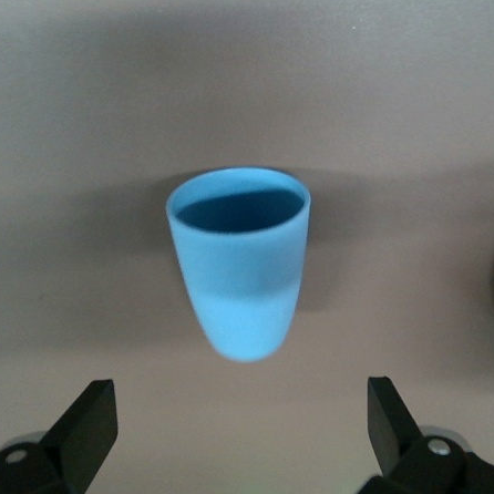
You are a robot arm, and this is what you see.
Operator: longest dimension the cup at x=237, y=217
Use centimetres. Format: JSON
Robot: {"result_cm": 11.8}
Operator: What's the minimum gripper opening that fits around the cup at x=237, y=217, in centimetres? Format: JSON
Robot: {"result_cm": 7.0}
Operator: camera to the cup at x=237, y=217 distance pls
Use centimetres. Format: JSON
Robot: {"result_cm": 27.9}
